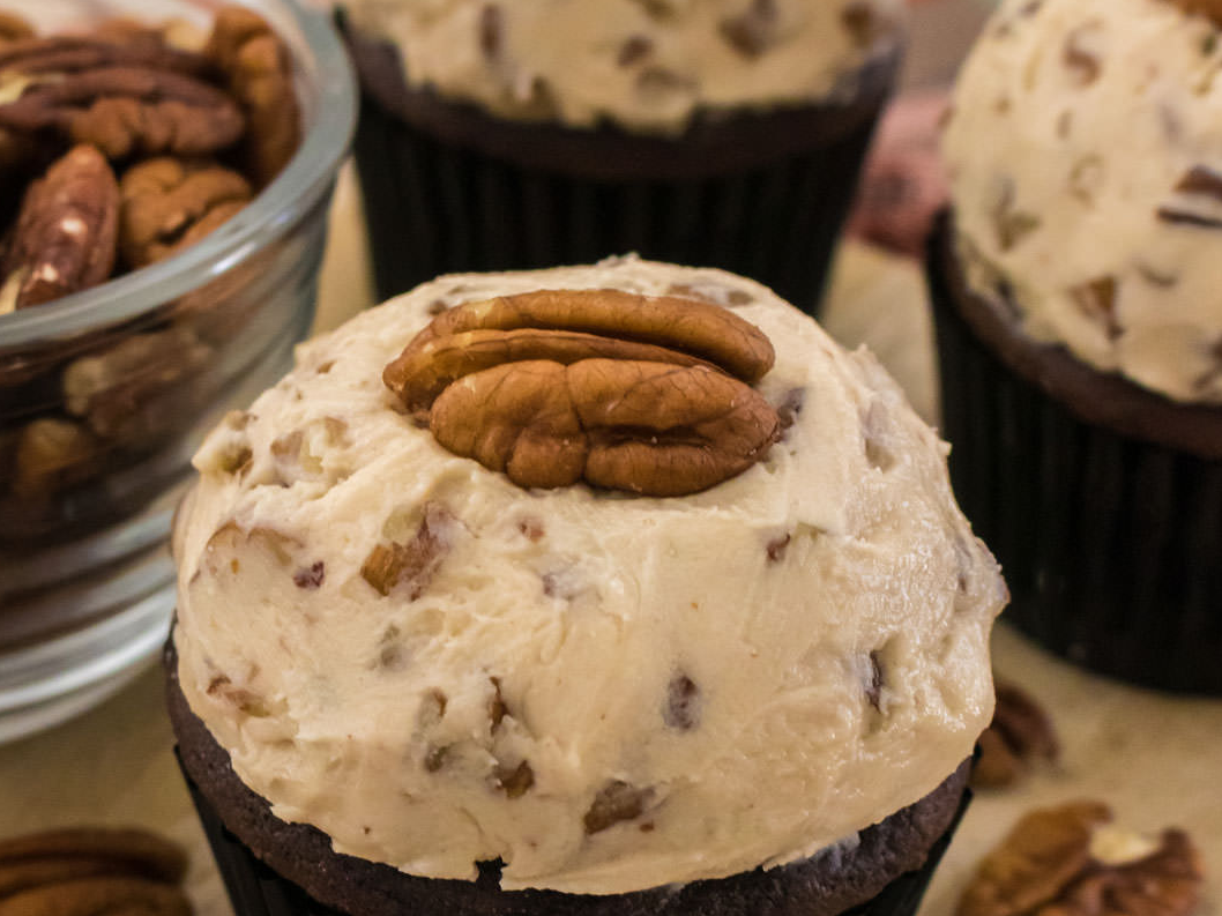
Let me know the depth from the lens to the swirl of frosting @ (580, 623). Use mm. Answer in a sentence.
The camera sees the swirl of frosting @ (580, 623) at a depth of 251 mm.
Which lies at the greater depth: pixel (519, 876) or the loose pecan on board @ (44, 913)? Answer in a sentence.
Of pixel (519, 876) and the loose pecan on board @ (44, 913), the more remote from the camera is the loose pecan on board @ (44, 913).
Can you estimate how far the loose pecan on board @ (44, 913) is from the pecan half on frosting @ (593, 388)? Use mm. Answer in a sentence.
Measured point to point, the pecan half on frosting @ (593, 388) and the loose pecan on board @ (44, 913) are 84 mm apart.
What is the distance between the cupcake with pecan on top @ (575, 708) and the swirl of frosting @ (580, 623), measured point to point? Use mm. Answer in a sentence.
The real-world distance between the cupcake with pecan on top @ (575, 708) and the swirl of frosting @ (580, 623) is approximately 7 mm.
